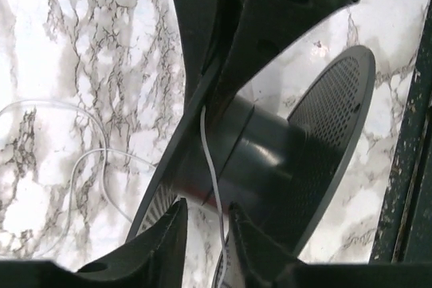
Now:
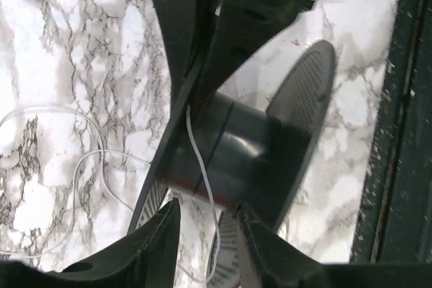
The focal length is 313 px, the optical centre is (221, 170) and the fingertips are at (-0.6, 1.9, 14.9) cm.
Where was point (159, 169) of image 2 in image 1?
[167, 173]
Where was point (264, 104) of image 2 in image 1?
[285, 111]
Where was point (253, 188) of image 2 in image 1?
[268, 203]
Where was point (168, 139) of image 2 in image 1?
[179, 140]
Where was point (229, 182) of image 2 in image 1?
[243, 194]
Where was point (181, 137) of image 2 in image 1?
[193, 140]
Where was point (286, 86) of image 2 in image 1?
[312, 92]
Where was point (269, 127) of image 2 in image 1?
[290, 136]
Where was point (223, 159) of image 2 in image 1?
[238, 168]
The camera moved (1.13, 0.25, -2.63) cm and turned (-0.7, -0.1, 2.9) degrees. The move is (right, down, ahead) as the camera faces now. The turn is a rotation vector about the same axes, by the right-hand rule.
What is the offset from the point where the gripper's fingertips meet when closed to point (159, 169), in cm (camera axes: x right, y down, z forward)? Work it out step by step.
Same point in image 1: (167, 173)
Lens distortion: small
Without the rotation = (167, 173) rotated by (0.7, 0.1, -2.9) degrees = (168, 172)
Disparity in x = 168 - 159 = 9 px, too small to triangulate
Depth by eye ≈ 15.3 cm
Right of the camera = (x - centre x) × depth / focal length = (159 - 221) × 15.3 / 313 = -3.0 cm
Down from the camera = (y - centre y) × depth / focal length = (169 - 170) × 15.3 / 313 = 0.0 cm
From the fingertips = (right, down, depth) - fingertips = (-3.0, 0.0, 15.3) - (-0.6, 1.9, 14.9) = (-2.4, -1.9, 0.4) cm
Is that point where the fingertips would close? no
